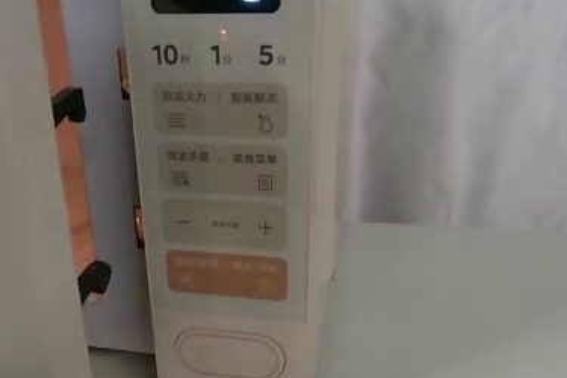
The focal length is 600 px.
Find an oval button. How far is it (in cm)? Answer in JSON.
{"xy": [232, 354], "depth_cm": 30.5}
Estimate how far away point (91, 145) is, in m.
0.279
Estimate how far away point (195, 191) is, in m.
0.271
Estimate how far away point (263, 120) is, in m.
0.251
